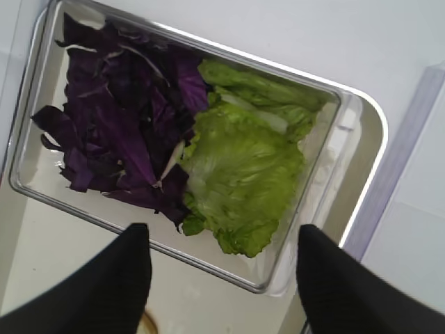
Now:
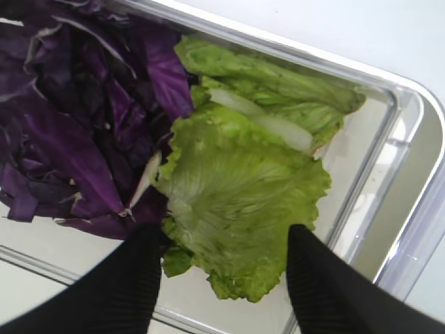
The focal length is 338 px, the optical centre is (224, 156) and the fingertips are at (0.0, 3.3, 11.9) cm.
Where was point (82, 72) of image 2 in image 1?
[136, 80]
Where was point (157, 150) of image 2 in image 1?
[182, 139]
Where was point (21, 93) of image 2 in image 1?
[97, 91]
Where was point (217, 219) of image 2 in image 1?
[224, 187]
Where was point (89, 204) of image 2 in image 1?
[130, 178]
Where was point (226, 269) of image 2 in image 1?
[229, 227]
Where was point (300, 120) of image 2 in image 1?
[283, 116]
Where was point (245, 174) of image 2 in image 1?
[244, 152]
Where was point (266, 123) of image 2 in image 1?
[258, 114]
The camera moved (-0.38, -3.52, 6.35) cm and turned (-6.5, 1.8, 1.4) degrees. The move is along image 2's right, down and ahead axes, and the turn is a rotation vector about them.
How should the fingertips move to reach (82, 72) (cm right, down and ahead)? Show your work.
Match in image 1: (136, 80)
Lens distortion: small
Without the rotation = (136, 80) rotated by (6.5, -1.8, -1.4) degrees = (119, 40)
Disparity in x = 119 - 82 = 37 px
Pixels from centre = 119 - 224 = -105 px
Depth = (focal length · move right - pixels from centre · move ahead) / disparity = (338 · (-0.38) - (-105) · 6.35) / 37 = (-128.44 - (-666.75)) / 37 = 538.31 / 37 = 14.5 cm
Right of the camera = (x - centre x) · depth / focal length = (82 - 224) · 14.5 / 338 = -6.1 cm
Down from the camera = (y - centre y) · depth / focal length = (72 - 156) · 14.5 / 338 = -3.6 cm
From the fingertips = (right, down, depth) - fingertips = (-6.1, -3.6, 14.5) - (0.0, 3.3, 11.9) = (-6.1, -6.9, 2.6) cm
Is that point where the fingertips would close? no
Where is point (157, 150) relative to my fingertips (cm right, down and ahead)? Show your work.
Match in image 1: (182, 139)
Lens distortion: small
Without the rotation = (182, 139) rotated by (6.5, -1.8, -1.4) degrees = (170, 101)
Disparity in y = 101 - 150 = -49 px
Pixels from centre = 101 - 156 = -55 px
Depth = (focal length · move down - pixels from centre · move ahead) / disparity = (338 · (-3.52) - (-55) · 6.35) / (-49) = (-1189.76 - (-349.25)) / (-49) = -840.51 / (-49) = 17.2 cm
Right of the camera = (x - centre x) · depth / focal length = (157 - 224) · 17.2 / 338 = -3.4 cm
Down from the camera = (y - centre y) · depth / focal length = (150 - 156) · 17.2 / 338 = -0.3 cm
From the fingertips = (right, down, depth) - fingertips = (-3.4, -0.3, 17.2) - (0.0, 3.3, 11.9) = (-3.4, -3.6, 5.3) cm
Is that point where the fingertips would close? no
